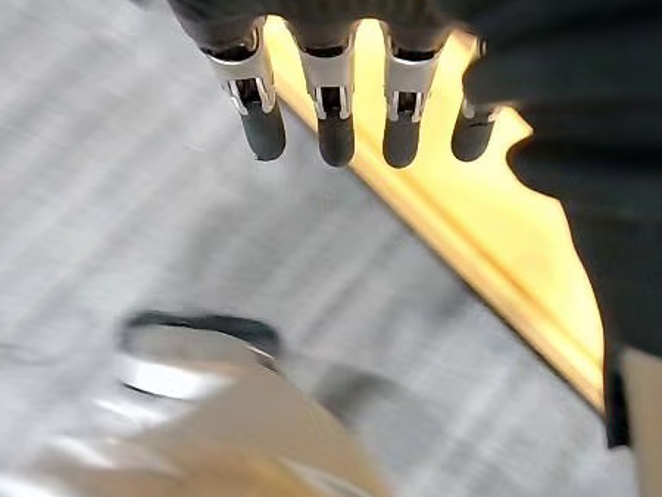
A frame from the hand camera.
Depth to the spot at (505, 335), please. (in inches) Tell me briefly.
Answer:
The z-distance from the camera to the spot at (505, 335) is 22.3 inches.
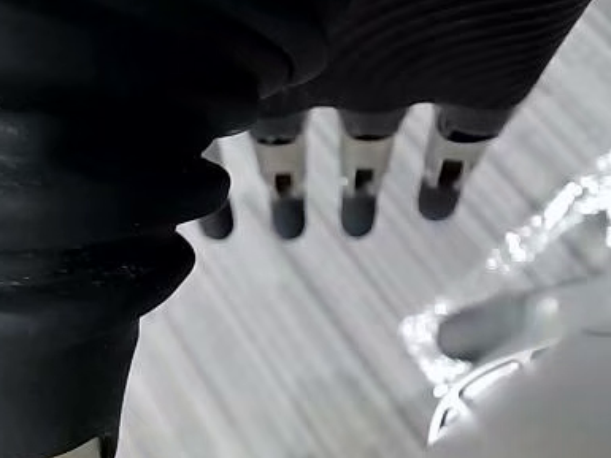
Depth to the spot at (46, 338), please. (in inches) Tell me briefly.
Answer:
The z-distance from the camera to the spot at (46, 338) is 2.0 inches.
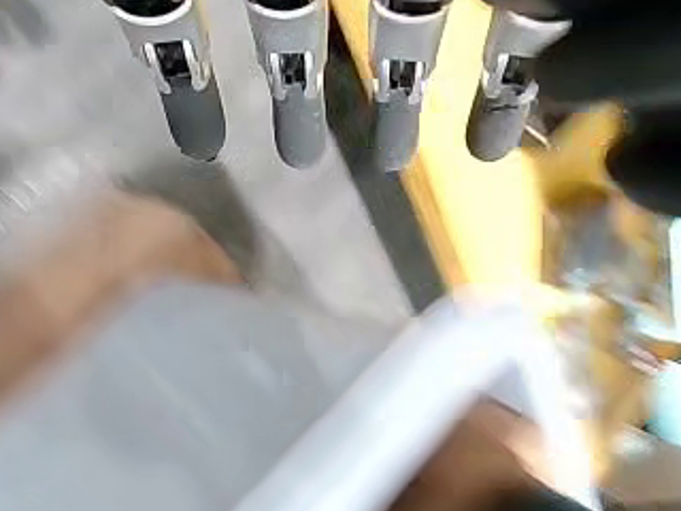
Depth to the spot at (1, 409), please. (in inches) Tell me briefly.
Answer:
The z-distance from the camera to the spot at (1, 409) is 15.9 inches.
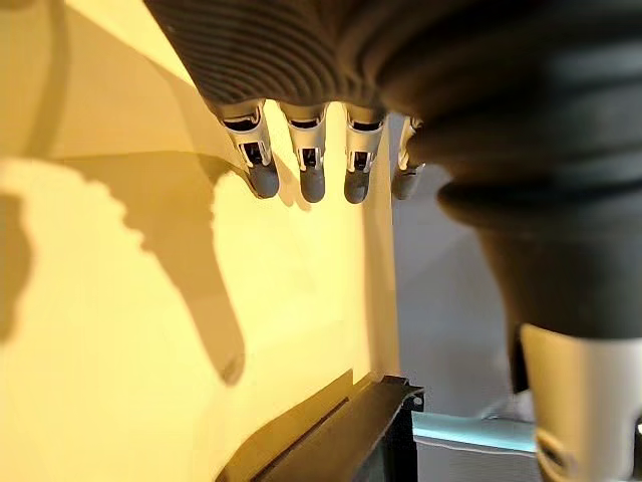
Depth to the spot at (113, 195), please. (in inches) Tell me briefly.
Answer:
The z-distance from the camera to the spot at (113, 195) is 3.6 inches.
